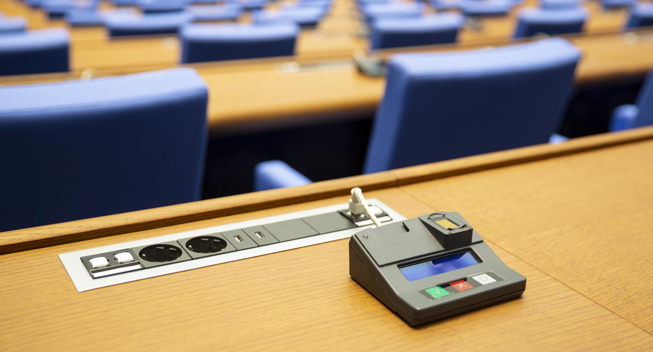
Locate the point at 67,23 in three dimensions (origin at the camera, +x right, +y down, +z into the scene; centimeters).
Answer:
(-183, -108, 410)

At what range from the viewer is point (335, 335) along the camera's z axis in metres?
0.43

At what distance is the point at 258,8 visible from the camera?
19.0ft

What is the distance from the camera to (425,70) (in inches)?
35.4

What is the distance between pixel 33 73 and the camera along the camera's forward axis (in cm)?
164

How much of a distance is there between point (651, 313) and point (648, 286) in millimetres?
47

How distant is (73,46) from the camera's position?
105 inches

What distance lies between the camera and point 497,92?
0.98 meters

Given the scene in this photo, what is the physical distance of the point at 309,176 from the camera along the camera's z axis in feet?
5.14

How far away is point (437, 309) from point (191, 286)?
202mm

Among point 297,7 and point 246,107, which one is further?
point 297,7

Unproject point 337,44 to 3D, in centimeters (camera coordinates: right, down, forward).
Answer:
(5, -60, 263)

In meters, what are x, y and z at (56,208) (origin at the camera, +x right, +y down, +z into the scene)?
(-0.35, 0.04, 0.76)

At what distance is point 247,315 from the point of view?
0.45 m

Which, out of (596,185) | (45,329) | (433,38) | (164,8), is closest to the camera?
(45,329)

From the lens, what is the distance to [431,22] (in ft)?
8.20

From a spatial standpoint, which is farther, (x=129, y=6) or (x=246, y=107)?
(x=129, y=6)

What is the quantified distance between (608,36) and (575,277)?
2.03 metres

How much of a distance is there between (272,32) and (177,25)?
3.19ft

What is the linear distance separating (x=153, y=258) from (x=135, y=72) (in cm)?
107

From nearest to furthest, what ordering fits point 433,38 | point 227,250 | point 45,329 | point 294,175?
1. point 45,329
2. point 227,250
3. point 294,175
4. point 433,38

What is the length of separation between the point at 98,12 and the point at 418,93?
4617 millimetres

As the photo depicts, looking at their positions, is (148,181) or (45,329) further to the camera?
(148,181)
